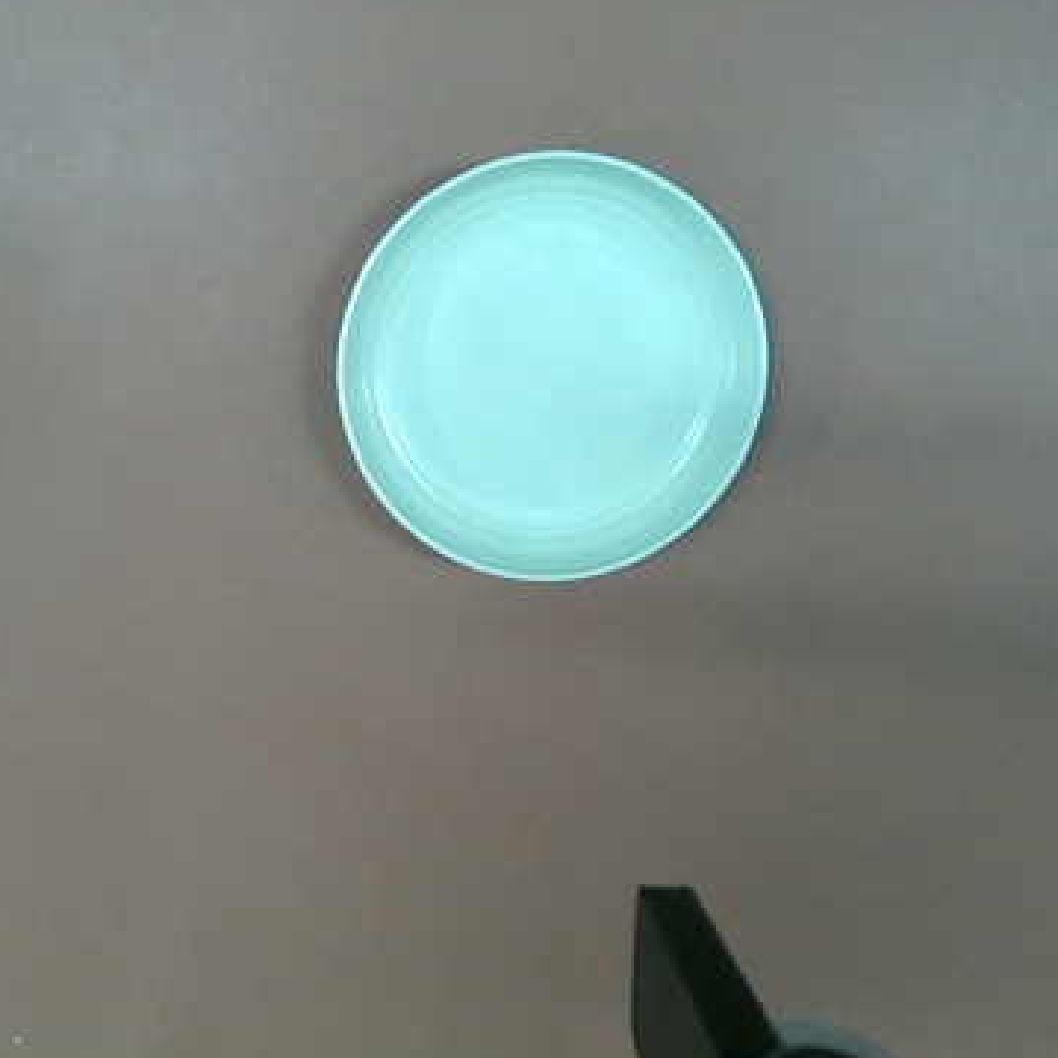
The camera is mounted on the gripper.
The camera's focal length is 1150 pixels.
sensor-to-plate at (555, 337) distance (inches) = 21.5
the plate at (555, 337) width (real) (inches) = 7.9
